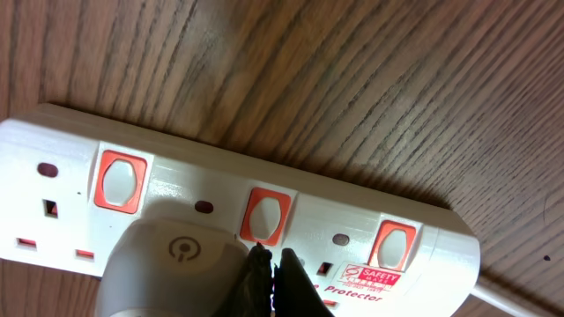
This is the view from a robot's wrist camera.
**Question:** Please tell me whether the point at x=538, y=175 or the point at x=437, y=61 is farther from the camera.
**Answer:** The point at x=538, y=175.

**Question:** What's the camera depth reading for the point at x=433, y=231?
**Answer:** 4.6 inches.

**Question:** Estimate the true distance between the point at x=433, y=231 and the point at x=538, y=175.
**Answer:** 2.3 inches.

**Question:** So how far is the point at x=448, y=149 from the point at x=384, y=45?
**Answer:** 2.1 inches.

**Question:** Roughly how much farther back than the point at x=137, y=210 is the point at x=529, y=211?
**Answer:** 1.3 inches.

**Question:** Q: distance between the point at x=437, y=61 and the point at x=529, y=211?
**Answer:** 3.8 inches.

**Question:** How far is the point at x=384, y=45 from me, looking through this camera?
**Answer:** 4.0 inches.

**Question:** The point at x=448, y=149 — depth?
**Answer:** 4.8 inches.

